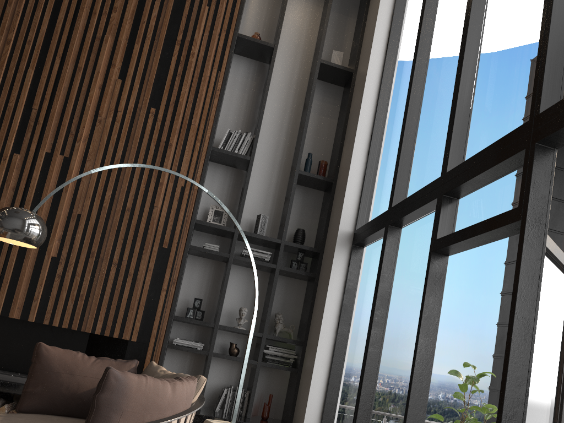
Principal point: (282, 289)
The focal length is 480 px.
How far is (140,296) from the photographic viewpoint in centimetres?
468

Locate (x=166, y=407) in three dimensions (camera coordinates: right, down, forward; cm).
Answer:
(-66, 68, 278)

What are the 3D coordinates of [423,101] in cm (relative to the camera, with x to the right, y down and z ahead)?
(122, -163, 415)

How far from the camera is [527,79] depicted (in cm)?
273

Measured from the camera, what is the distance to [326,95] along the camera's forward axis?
19.2 feet

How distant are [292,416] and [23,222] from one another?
3.19 m

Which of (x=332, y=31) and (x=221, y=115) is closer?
(x=221, y=115)

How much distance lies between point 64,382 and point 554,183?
328cm

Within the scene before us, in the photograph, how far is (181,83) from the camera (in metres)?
4.99

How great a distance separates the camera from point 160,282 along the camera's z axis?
186 inches

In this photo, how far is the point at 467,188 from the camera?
119 inches

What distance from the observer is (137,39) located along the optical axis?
490cm

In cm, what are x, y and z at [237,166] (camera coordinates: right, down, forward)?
(-50, -139, 545)

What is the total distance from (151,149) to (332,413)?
3163 millimetres

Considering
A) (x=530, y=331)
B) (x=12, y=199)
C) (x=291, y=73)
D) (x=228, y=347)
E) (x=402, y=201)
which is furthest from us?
(x=291, y=73)

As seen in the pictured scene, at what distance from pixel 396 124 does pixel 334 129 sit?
126 centimetres

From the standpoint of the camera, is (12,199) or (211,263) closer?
(12,199)

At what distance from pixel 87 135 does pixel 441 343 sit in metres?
21.2

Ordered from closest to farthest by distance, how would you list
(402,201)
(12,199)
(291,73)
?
1. (402,201)
2. (12,199)
3. (291,73)

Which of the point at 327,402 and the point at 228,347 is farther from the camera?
the point at 228,347

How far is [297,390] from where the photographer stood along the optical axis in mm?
5048

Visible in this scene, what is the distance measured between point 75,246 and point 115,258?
38 cm

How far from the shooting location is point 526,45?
2809 mm
